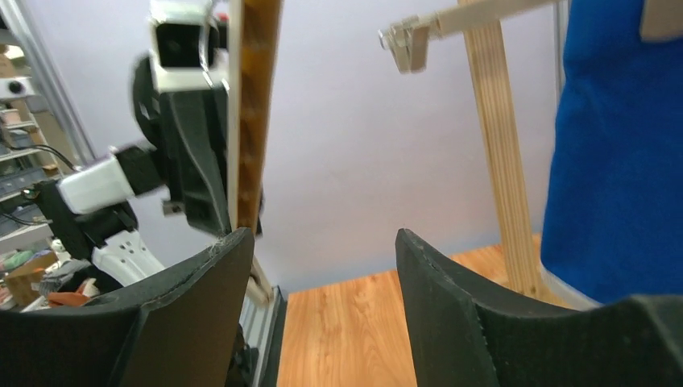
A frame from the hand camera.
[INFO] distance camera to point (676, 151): 6.9 inches
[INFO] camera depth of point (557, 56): 28.0 inches
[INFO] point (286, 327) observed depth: 27.7 inches
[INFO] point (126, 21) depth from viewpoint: 26.0 inches
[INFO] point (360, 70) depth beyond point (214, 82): 17.2 inches
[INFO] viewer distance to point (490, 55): 18.4 inches
